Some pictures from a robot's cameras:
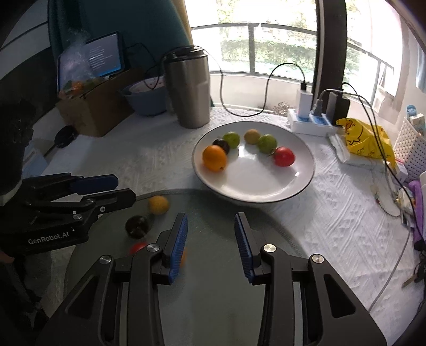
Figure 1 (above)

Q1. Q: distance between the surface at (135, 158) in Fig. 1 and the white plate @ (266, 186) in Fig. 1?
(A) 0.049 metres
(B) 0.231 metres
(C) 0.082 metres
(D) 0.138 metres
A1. (B) 0.231 metres

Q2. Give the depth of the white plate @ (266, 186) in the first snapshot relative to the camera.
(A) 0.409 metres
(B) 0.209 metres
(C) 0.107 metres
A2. (B) 0.209 metres

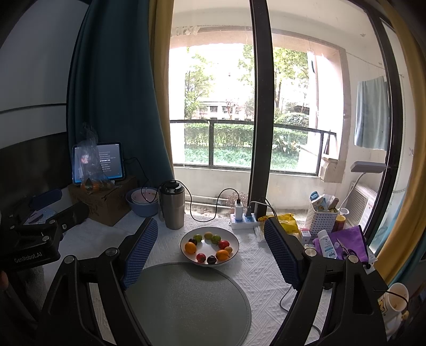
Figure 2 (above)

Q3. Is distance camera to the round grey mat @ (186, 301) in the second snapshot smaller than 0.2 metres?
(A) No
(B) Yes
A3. (A) No

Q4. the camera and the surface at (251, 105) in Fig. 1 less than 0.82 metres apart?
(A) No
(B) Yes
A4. (A) No

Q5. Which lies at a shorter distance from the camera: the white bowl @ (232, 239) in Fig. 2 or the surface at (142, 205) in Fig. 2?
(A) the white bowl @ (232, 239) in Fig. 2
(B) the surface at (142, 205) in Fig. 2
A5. (A) the white bowl @ (232, 239) in Fig. 2

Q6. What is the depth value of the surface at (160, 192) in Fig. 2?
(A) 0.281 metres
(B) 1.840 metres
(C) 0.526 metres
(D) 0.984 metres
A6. (C) 0.526 metres

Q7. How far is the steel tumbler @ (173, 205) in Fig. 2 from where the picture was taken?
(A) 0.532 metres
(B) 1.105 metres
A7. (A) 0.532 metres

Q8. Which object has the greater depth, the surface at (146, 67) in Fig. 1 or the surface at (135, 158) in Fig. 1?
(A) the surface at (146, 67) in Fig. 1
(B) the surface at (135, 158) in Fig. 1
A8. (A) the surface at (146, 67) in Fig. 1

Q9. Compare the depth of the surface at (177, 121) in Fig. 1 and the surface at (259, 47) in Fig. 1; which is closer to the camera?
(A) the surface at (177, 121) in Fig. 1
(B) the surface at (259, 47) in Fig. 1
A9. (A) the surface at (177, 121) in Fig. 1

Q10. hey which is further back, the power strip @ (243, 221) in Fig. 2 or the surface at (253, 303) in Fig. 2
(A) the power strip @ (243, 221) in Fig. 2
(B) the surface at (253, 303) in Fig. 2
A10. (A) the power strip @ (243, 221) in Fig. 2

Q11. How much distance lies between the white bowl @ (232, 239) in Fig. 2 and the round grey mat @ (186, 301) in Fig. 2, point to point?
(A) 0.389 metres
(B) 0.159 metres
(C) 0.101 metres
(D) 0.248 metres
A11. (D) 0.248 metres

